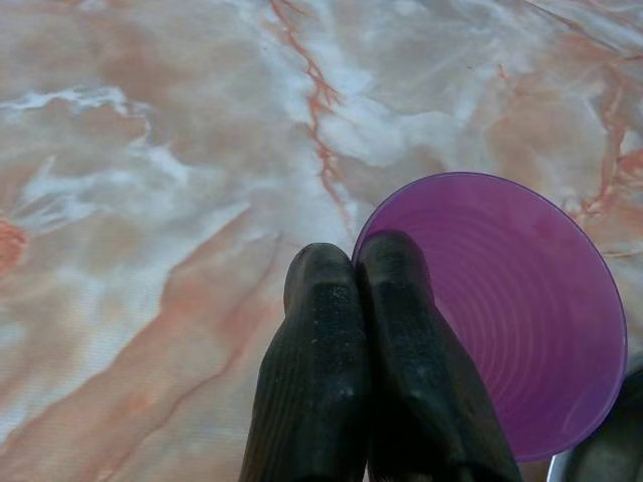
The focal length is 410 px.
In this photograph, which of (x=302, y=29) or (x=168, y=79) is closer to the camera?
(x=168, y=79)

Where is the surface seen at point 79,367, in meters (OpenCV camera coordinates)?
(-0.096, 0.050, 0.159)

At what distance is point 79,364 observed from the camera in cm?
16.0

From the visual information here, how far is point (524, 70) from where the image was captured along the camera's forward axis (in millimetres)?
298

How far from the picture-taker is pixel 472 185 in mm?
130

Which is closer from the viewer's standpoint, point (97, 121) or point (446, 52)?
point (97, 121)

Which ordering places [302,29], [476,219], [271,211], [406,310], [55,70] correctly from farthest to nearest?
[302,29]
[55,70]
[271,211]
[476,219]
[406,310]

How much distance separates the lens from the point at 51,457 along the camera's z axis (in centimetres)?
14.3

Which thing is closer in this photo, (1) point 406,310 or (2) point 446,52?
(1) point 406,310

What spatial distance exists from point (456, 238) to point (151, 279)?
13.1cm

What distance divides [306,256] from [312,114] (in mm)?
171

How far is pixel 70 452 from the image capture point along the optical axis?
0.145m

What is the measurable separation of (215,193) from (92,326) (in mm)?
83

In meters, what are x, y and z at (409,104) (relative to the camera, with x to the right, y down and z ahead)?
(0.055, -0.088, 0.263)

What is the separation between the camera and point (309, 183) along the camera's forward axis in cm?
22.0

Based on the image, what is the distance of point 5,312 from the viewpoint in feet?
0.547

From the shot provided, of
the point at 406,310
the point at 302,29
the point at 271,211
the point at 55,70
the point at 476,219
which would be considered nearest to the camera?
the point at 406,310

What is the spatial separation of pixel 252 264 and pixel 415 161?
114 mm

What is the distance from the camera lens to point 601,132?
0.274 metres

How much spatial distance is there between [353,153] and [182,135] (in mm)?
97

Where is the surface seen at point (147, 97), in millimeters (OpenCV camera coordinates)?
(-104, -84, 238)

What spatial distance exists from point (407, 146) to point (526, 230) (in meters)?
0.125

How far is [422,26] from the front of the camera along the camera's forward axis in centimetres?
31.1
